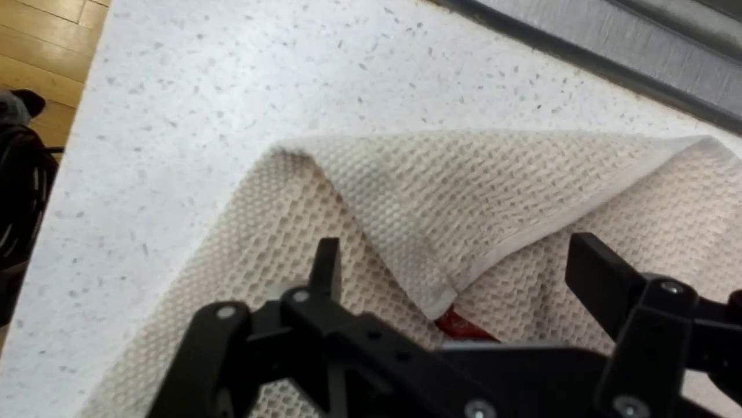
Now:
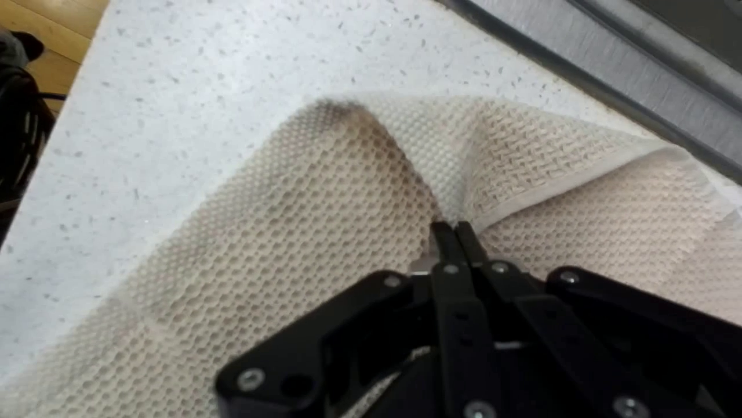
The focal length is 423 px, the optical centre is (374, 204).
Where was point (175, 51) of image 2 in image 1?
[169, 94]
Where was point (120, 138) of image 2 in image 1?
[122, 192]
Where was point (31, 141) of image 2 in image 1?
[41, 198]
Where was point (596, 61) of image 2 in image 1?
[619, 46]
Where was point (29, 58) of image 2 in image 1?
[31, 114]
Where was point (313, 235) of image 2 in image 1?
hidden
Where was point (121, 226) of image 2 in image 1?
[133, 285]
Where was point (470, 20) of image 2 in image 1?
[477, 20]
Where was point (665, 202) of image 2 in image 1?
[714, 189]
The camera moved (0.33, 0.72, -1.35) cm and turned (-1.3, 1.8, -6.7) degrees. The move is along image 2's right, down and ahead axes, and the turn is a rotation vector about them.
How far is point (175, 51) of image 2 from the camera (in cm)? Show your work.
In image 1: (169, 94)
Lens distortion: small
Without the rotation = (169, 94) rotated by (1.3, -1.8, 6.7) degrees = (166, 57)
Parallax in x = 166 − 175 = -9 px, too small to triangulate
Estimated depth ≈ 16.9 cm
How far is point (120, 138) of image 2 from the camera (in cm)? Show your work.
In image 1: (122, 192)
Lens distortion: small
Without the rotation = (122, 192) rotated by (1.3, -1.8, 6.7) degrees = (107, 151)
Parallax in x = 107 − 120 = -13 px
Pixels from centre = 107 − 374 = -267 px
Depth = (focal length × move right − pixels from centre × move ahead) / parallax = (423 × 0.33 − (-267) × (-1.35)) / (-13) = (139.59 − 360.45) / (-13) = -220.86 / (-13) = 17.0 cm
